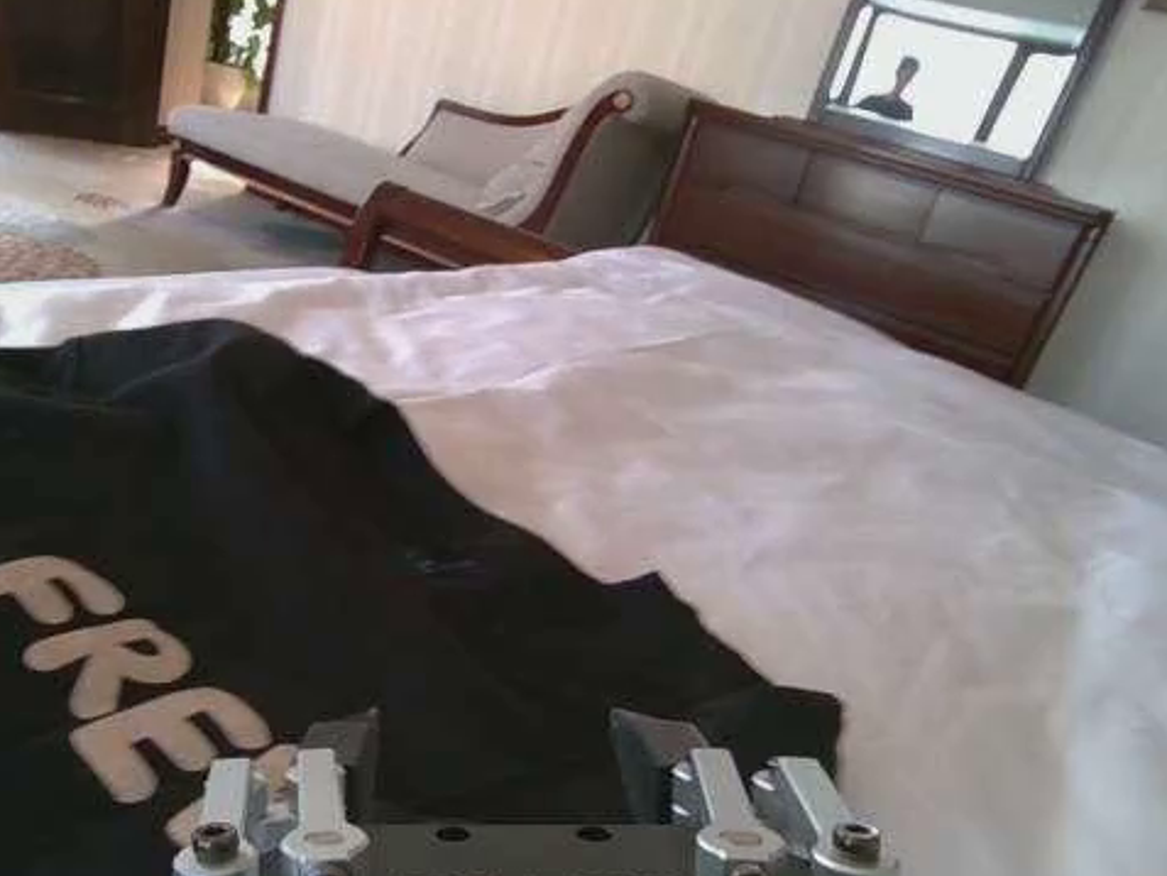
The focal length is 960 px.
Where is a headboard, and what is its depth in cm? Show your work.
Location: (962, 260)
Edges: (676, 164), (1064, 299)
Size in the image = √((1064 − 676)² + (299 − 164)²) = 411 px
True size ≈ 111.7 cm
Depth = focal length × true size / size in the image = 960 × 111.7 / 411 = 260.9 cm
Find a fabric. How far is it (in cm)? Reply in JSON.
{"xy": [923, 541], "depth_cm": 61.6}
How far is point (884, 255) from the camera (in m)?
2.617
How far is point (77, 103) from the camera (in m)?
4.477
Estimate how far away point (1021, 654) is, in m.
0.503
